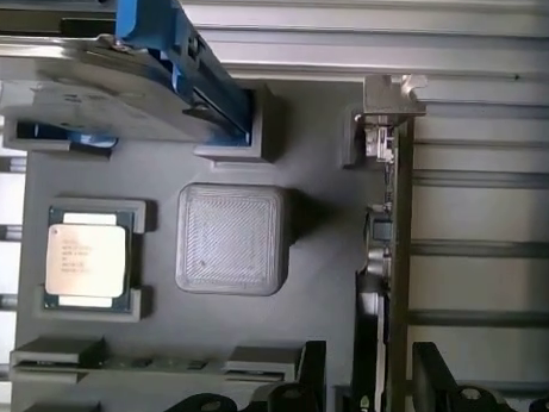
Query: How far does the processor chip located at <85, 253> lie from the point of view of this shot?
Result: 25 cm
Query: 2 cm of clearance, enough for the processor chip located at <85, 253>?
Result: Nope
